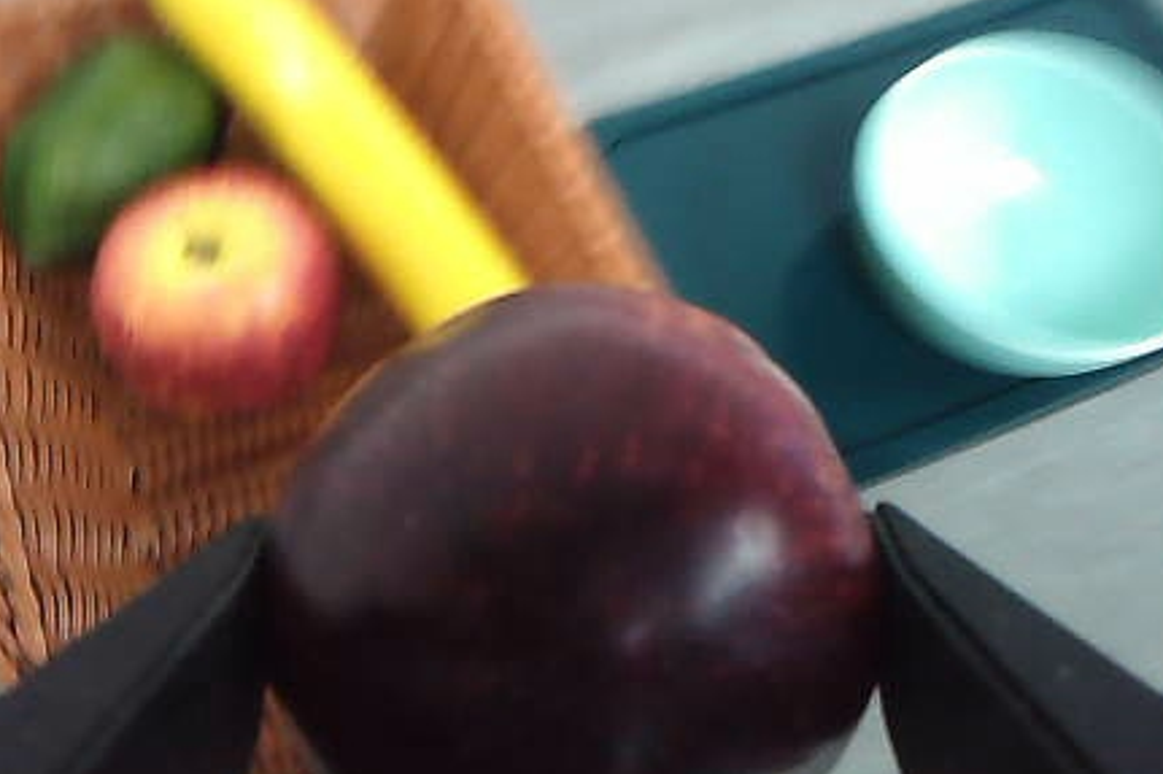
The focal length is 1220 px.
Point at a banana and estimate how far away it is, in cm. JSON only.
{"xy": [327, 120], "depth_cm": 38.2}
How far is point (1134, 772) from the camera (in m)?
0.076
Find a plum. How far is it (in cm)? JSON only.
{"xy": [581, 589], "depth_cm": 9.5}
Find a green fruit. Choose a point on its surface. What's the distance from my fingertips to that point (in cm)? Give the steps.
Where the fingertips would meet: pixel (585, 547), depth: about 12.3 cm
Green fruit: pixel (106, 133), depth: about 36.9 cm
Forward = object depth - fingertip depth = 36.9 - 12.3 = 24.6 cm
Right of the fingertips: about -14.2 cm
Down from the fingertips: about -6.6 cm
Total distance = sqrt(forward^2 + right^2 + down^2) = sqrt(24.6^2 + (-14.2)^2 + (-6.6)^2) = 29.2 cm
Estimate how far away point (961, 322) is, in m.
0.387
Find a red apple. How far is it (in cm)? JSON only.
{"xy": [211, 287], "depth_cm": 33.4}
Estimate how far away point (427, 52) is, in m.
0.430
